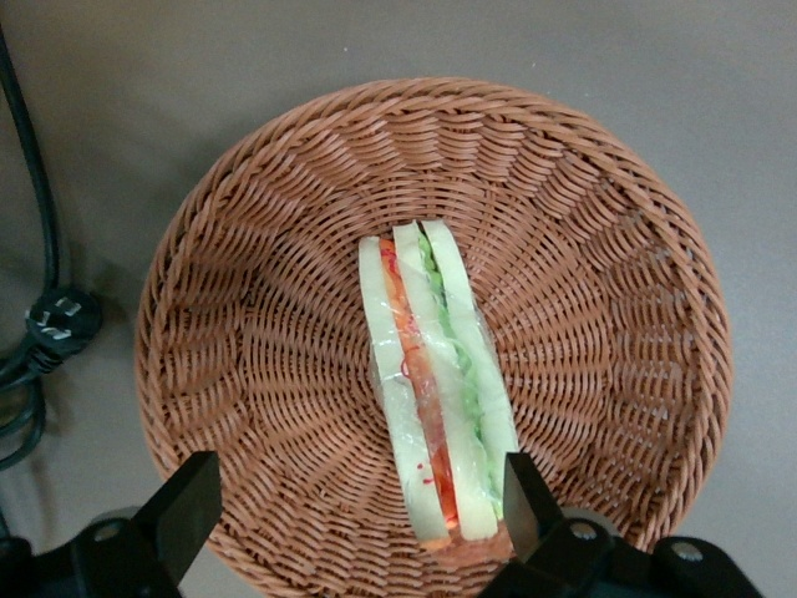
[request] After turning this image 90 degrees to the right, is the round reddish-brown basket seen at (x=588, y=261) in the top or bottom half?
1. bottom
2. top
[reply] 1.
[request] To drag the round reddish-brown basket seen at (x=588, y=261) toward the middle of the image, which side of it do you hold, right or left?
1. left
2. right
[reply] 1.
